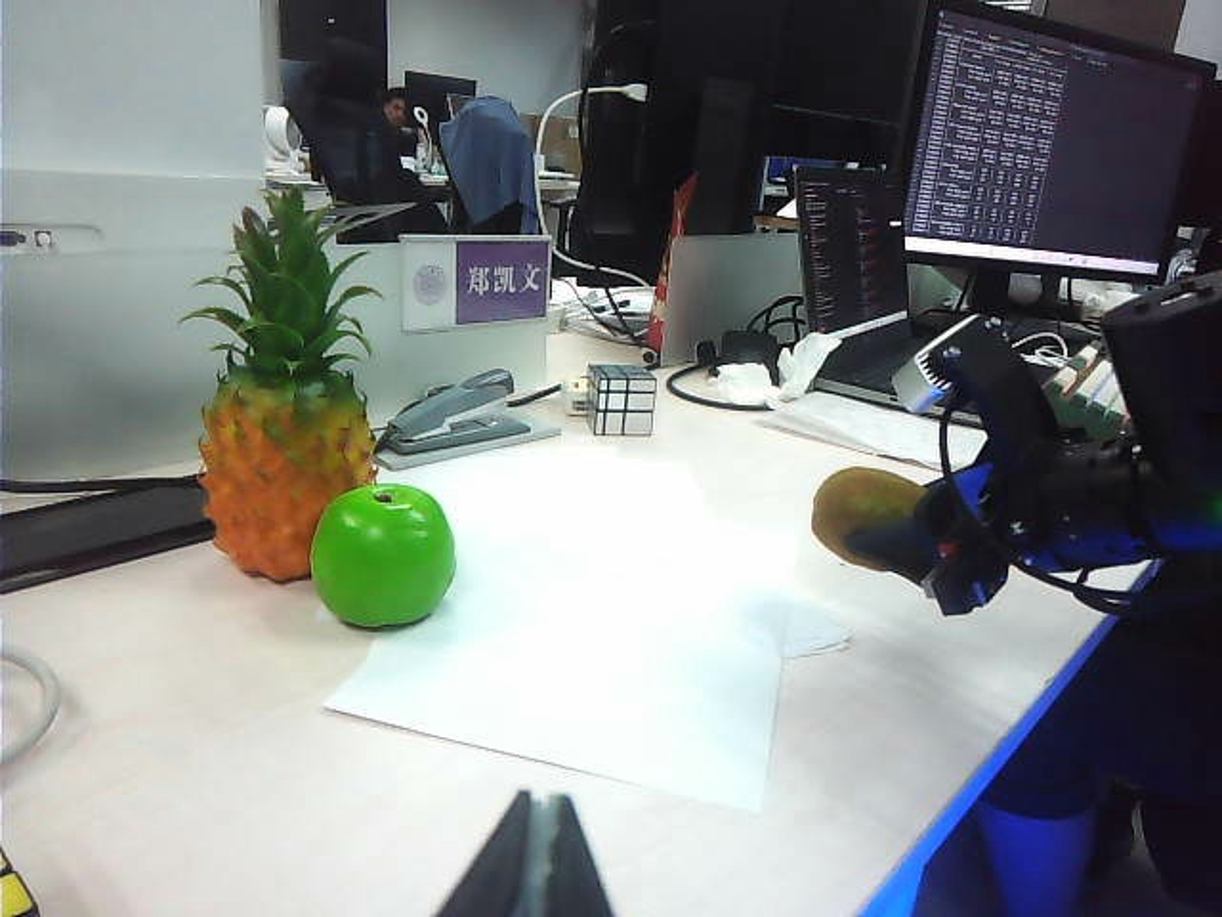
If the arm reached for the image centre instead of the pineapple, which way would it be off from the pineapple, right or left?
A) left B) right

B

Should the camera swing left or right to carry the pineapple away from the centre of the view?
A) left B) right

B

